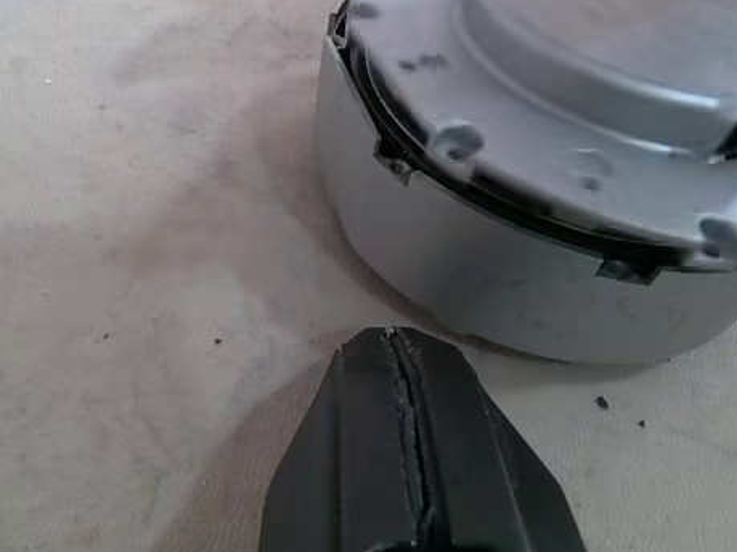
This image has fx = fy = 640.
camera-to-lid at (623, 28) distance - 0.095m
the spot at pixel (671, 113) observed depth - 0.087m
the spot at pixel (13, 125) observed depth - 0.127m
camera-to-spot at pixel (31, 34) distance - 0.149m
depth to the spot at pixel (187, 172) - 0.126m
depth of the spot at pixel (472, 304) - 0.098m
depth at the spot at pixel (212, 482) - 0.086m
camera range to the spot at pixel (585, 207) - 0.080m
